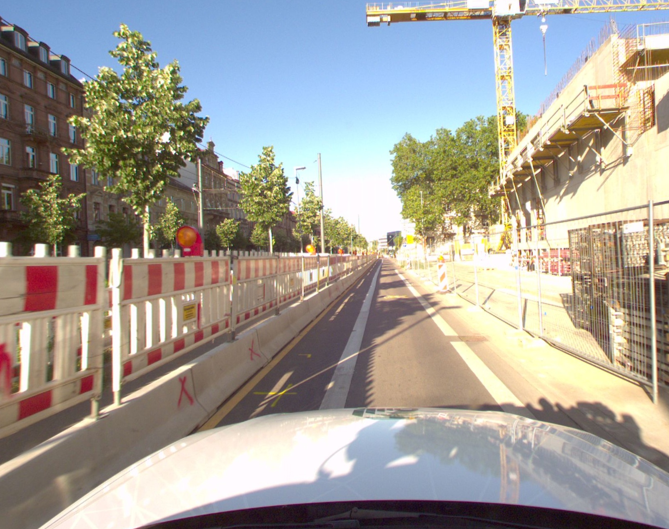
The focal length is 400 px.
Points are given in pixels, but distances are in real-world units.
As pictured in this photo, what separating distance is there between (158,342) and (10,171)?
40828 millimetres

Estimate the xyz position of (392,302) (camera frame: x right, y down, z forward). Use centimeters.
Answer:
(194, 122, 1296)

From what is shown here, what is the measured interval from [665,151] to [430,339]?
44.3 ft

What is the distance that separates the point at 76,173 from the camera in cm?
4254

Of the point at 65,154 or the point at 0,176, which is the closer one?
the point at 65,154

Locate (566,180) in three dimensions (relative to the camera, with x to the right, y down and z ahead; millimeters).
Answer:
(14730, -5234, 23895)

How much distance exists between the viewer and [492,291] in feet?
48.1

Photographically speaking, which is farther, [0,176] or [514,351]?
[0,176]

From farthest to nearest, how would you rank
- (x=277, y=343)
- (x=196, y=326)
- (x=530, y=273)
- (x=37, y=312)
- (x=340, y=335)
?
(x=530, y=273), (x=340, y=335), (x=277, y=343), (x=196, y=326), (x=37, y=312)

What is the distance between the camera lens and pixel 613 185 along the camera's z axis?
17.8m

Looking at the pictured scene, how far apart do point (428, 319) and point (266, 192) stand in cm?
1057

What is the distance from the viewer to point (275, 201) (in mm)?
18673

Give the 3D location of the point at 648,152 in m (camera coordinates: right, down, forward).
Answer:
(12.57, -4.41, 14.69)

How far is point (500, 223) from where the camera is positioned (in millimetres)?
65977

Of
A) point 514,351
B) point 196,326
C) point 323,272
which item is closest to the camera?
point 196,326

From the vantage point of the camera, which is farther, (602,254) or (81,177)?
(81,177)

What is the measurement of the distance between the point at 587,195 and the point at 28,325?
24531 mm

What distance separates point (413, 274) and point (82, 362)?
29.8 meters

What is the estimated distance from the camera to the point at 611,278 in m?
4.71

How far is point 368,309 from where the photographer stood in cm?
1138

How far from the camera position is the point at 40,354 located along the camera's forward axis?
2478 mm

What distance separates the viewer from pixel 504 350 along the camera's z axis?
20.5ft

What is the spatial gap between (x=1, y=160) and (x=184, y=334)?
133 feet
